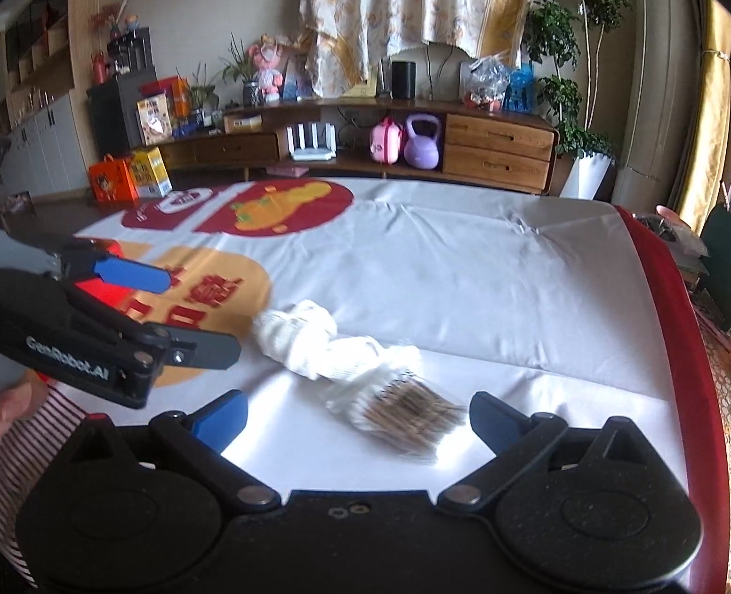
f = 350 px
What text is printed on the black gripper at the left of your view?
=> GenRobot.AI
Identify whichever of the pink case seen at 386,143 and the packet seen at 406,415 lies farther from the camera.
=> pink case
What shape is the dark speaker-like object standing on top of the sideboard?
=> Cylindrical
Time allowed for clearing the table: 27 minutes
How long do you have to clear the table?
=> 27 minutes
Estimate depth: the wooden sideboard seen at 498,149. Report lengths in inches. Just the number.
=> 55.1
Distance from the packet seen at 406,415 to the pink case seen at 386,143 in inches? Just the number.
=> 61.7
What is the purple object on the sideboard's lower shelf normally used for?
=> Strength exercise
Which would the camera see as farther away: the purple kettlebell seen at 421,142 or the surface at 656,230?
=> purple kettlebell seen at 421,142
